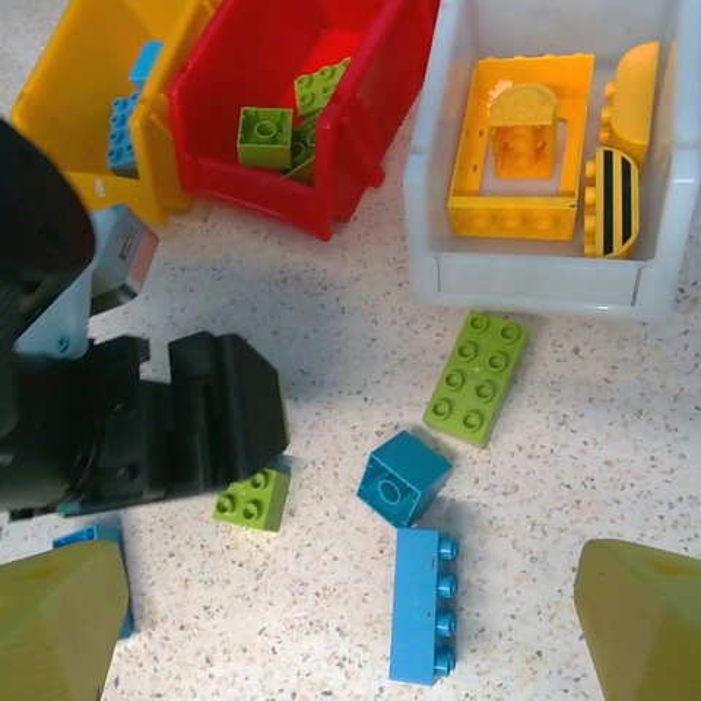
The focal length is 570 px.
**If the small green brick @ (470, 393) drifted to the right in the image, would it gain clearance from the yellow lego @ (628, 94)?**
No.

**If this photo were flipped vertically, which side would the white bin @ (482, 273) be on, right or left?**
Right.

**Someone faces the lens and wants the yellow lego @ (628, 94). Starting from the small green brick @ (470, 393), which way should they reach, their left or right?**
Left.

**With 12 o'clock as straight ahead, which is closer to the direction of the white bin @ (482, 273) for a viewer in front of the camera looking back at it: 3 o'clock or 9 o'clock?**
9 o'clock.

